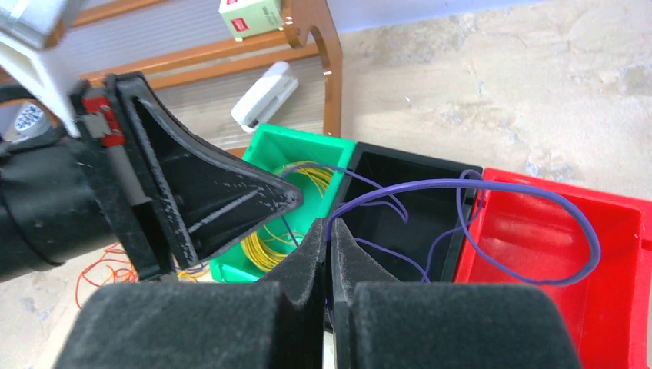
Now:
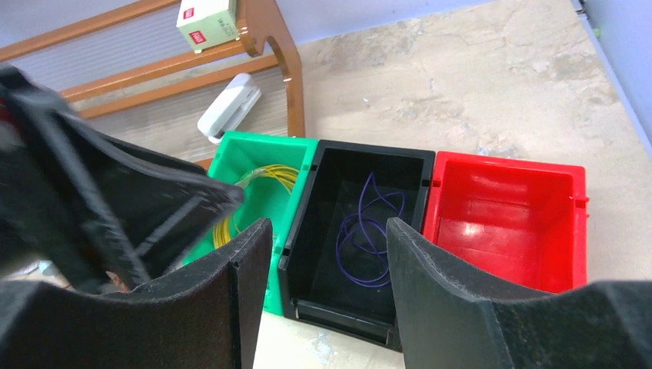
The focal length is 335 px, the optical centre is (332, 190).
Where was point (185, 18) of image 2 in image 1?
[228, 3]
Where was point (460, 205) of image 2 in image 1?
[503, 225]
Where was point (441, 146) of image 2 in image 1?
[486, 157]
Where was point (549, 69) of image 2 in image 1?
[618, 81]
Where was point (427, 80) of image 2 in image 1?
[477, 83]
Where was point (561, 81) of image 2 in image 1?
[631, 96]
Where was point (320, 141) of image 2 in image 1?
[357, 144]
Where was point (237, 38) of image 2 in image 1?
[280, 27]
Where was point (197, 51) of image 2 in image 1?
[238, 38]
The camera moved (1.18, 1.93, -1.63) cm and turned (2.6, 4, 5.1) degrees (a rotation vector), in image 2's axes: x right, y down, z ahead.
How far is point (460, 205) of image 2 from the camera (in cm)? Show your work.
Same point in image 1: (503, 225)
Lens distortion: small
With the camera's turn undone = (503, 225) rotated by (-2.6, -4, -5.1) degrees = (478, 225)
Parallax in y = 225 − 205 = 20 px
Pixels from centre = 225 − 190 = 35 px
Depth = (focal length × move down − pixels from centre × move ahead) ÷ parallax = (335 × 1.93 − 35 × (-1.63)) ÷ 20 = (646.55 − (-57.05)) ÷ 20 = 703.6 ÷ 20 = 35.2 cm
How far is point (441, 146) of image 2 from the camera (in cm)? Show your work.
Same point in image 1: (486, 157)
Lens distortion: small
With the camera's turn undone = (486, 157) rotated by (-2.6, -4, -5.1) degrees = (455, 161)
Parallax in y = 161 − 146 = 15 px
Pixels from centre = 161 − 190 = -29 px
Depth = (focal length × move down − pixels from centre × move ahead) ÷ parallax = (335 × 1.93 − (-29) × (-1.63)) ÷ 15 = (646.55 − 47.27) ÷ 15 = 599.28 ÷ 15 = 40.0 cm
